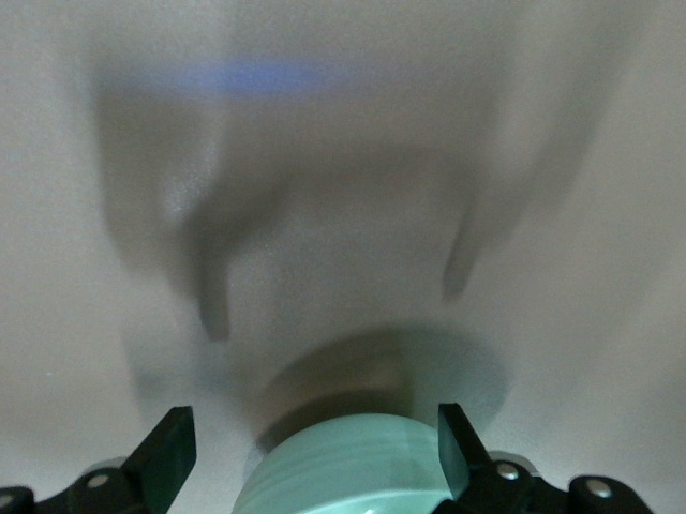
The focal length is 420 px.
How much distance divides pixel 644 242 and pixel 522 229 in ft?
0.19

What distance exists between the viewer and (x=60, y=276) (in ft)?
0.46

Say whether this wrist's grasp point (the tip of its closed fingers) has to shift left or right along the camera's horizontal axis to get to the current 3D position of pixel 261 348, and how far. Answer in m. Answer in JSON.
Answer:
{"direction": "left", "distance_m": 0.024}

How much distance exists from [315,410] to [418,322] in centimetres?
6.8

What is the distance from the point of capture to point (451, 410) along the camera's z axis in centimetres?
14.0

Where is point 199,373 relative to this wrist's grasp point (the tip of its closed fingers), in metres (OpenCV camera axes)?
(-0.051, -0.011, 0.011)

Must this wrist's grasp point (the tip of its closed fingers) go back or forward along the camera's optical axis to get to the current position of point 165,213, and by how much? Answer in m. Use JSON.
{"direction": "back", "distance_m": 0.030}

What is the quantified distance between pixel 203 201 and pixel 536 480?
123 millimetres

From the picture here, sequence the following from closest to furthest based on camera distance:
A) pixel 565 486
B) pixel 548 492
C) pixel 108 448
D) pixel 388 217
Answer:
pixel 548 492 < pixel 388 217 < pixel 108 448 < pixel 565 486

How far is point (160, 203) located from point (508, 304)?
0.14 meters

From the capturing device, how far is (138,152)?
122 millimetres

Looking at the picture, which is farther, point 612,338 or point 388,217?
point 612,338

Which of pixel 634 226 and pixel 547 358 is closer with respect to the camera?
pixel 634 226

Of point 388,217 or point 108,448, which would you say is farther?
point 108,448

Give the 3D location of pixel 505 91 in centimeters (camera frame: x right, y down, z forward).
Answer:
(5.0, -5.2, 12.9)

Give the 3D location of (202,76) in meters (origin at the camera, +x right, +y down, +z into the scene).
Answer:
(-0.040, -0.050, 0.114)

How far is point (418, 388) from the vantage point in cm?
20.2

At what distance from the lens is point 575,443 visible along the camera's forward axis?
254 millimetres

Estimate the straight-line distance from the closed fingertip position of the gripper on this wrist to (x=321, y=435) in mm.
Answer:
21

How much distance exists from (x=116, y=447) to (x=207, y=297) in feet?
0.33

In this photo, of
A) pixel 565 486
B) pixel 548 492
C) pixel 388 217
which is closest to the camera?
pixel 548 492

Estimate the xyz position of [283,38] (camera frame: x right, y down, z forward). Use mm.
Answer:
(-17, -60, 111)

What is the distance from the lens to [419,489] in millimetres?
149

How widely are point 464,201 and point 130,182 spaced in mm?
111

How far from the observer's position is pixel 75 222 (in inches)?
5.15

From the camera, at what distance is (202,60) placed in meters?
0.11

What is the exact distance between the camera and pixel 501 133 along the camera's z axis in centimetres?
13.6
